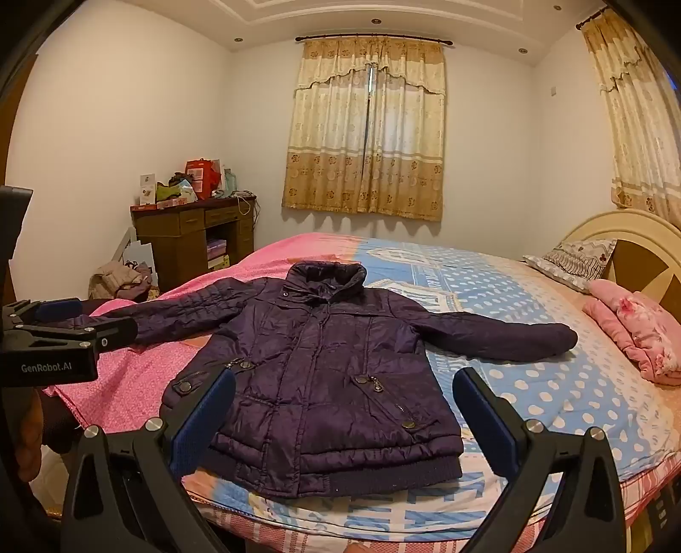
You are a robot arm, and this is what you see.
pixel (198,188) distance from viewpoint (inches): 71.8
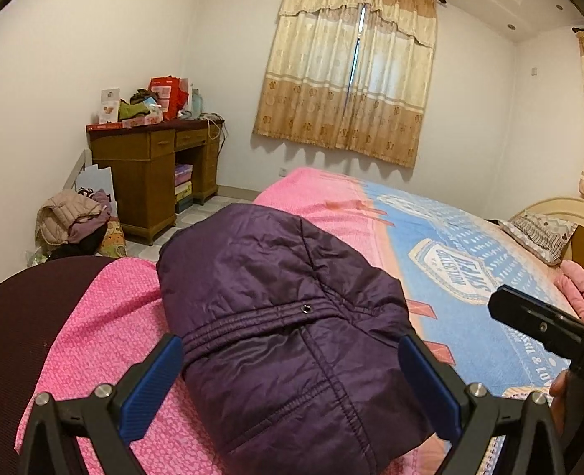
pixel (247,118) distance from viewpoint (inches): 77.9
